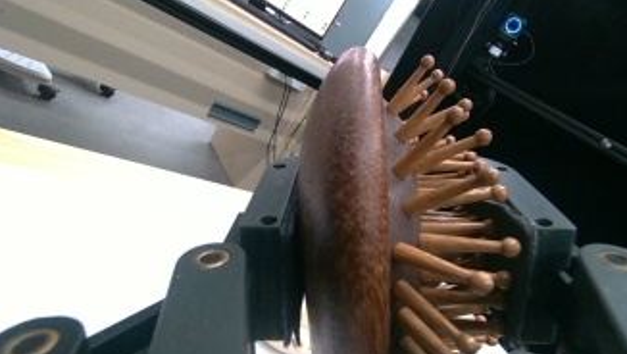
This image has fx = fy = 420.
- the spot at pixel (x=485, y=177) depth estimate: 85 mm
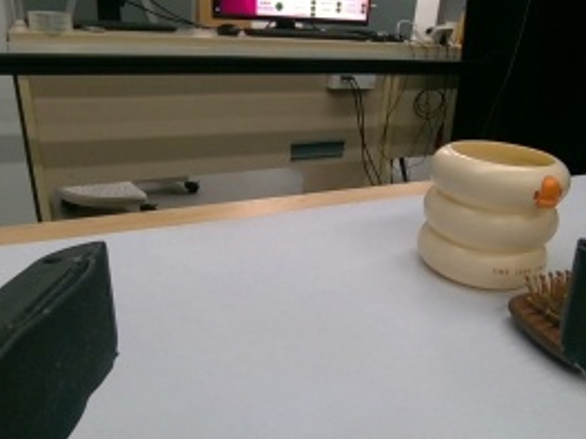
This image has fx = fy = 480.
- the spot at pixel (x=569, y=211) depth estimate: 555 mm
